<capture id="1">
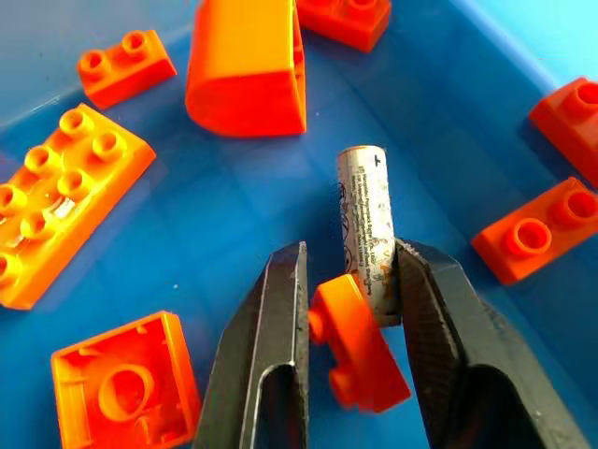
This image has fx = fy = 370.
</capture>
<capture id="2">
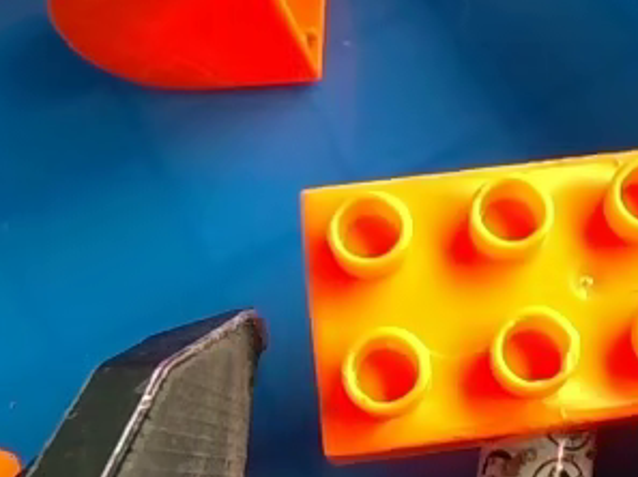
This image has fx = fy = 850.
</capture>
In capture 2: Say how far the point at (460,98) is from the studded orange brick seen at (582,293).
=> ~4.9 centimeters
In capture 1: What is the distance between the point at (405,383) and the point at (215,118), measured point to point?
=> ~8.9 centimeters
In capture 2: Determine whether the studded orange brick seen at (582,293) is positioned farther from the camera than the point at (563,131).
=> no
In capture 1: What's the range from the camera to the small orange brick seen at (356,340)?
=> ~8.3 centimeters
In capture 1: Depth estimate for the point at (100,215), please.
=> ~11.7 centimeters
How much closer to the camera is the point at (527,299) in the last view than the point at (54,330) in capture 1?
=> 2.1 centimeters
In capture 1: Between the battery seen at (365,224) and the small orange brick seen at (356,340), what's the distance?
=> ~2.8 centimeters
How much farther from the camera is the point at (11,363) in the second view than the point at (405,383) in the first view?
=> 4.1 centimeters
